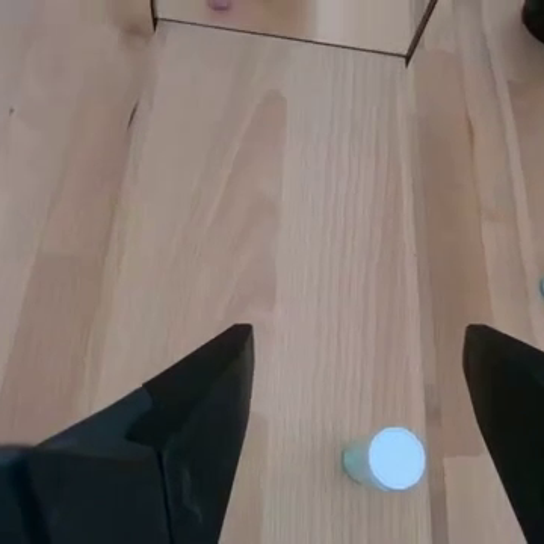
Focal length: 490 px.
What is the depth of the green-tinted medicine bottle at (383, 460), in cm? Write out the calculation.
True span ≈ 2.6 cm
Edges: (383, 428), (383, 490)
Span in pixels = 490 - 428 = 62 px
Depth = focal length * true span / span in pixels = 490 * 2.6 / 62 = 20.5 cm
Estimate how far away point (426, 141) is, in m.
0.427
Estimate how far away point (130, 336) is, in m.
0.276
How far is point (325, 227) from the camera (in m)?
0.325
